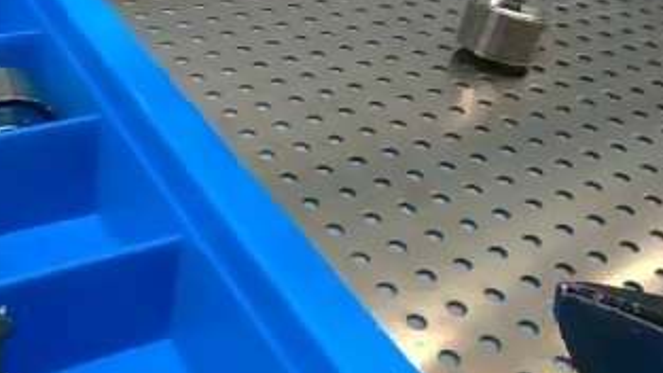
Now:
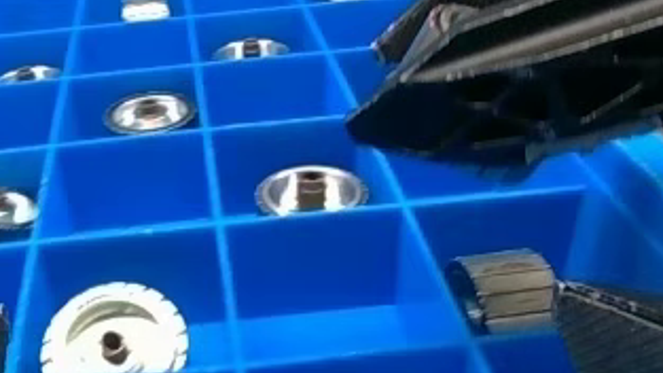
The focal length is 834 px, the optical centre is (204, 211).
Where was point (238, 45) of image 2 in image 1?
out of view
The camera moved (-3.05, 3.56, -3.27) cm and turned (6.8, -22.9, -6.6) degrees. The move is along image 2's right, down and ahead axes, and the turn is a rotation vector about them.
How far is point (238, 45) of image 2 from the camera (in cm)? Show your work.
Match in image 1: out of view, so can't triangulate
Depth by eye ≈ 32.9 cm
